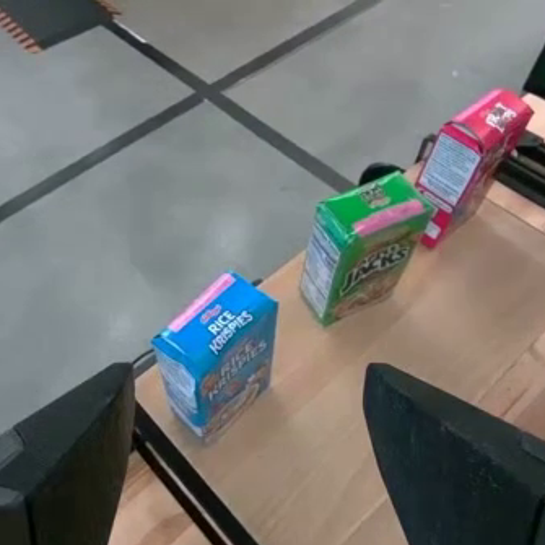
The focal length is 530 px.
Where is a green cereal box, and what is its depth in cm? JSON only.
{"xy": [370, 222], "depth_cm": 36.2}
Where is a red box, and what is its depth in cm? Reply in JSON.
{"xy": [477, 139], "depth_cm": 40.0}
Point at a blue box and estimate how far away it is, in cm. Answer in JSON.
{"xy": [213, 347], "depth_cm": 31.1}
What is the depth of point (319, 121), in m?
2.168
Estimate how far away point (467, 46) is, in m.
2.426
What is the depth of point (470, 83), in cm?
227.3
